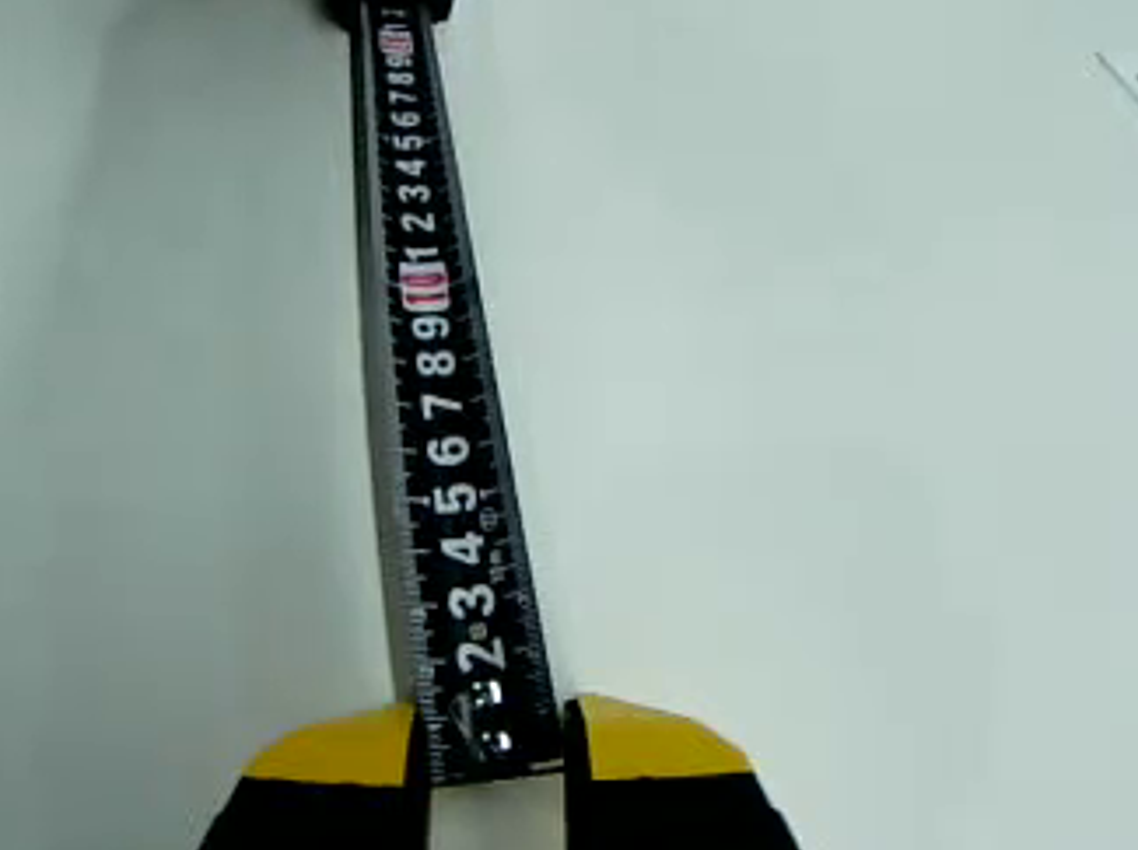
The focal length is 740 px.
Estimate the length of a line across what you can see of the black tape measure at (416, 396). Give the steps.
Actual size: about 2.6 cm
Edges: (373, 405), (497, 382)
Size in pixels = sqrt((497 - 373)^2 + (405 - 382)^2) = 126 px
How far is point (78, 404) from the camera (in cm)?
15.5
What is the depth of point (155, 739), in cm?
11.8
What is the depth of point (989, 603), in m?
0.138
